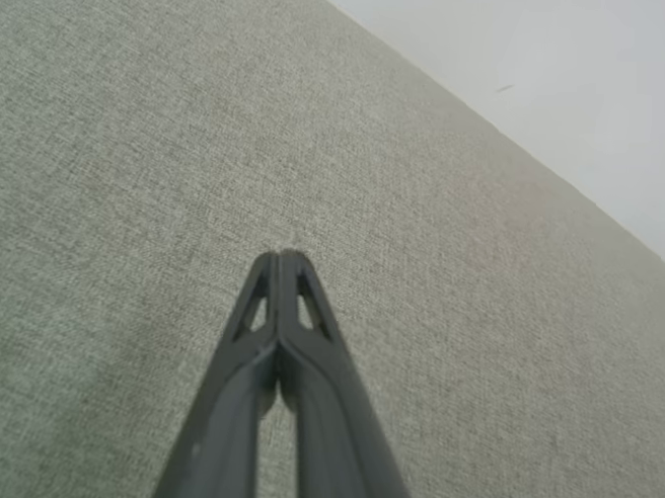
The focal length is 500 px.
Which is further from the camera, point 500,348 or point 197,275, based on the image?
point 500,348

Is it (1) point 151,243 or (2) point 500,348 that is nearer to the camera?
(1) point 151,243

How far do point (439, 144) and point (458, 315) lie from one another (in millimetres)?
125

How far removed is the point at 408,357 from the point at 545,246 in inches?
6.66

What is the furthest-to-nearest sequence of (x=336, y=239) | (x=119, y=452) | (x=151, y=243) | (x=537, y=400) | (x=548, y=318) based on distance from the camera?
1. (x=548, y=318)
2. (x=537, y=400)
3. (x=336, y=239)
4. (x=151, y=243)
5. (x=119, y=452)

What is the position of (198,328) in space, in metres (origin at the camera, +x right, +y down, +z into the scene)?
(-0.040, 0.024, 0.141)

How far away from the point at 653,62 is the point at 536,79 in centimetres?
11.8

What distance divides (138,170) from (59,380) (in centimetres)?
7.1

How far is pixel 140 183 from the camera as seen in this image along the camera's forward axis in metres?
0.152

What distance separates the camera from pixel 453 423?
0.184 meters

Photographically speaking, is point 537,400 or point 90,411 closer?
point 90,411

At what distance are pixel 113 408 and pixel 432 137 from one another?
0.242 metres

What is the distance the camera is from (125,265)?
0.447ft

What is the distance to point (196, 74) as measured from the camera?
0.196 metres

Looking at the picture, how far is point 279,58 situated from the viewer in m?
0.245

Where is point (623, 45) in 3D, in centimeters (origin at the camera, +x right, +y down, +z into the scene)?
(30.6, -21.5, 54.9)

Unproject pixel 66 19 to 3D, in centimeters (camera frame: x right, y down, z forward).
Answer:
(-9.7, -8.5, 16.9)

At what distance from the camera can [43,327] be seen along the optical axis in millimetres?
116

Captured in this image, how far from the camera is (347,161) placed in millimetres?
228

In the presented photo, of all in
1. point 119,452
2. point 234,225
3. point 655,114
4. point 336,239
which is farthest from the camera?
point 655,114

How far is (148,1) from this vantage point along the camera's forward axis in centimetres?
20.5

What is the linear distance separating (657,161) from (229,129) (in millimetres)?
636

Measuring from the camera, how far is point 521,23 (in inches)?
21.06
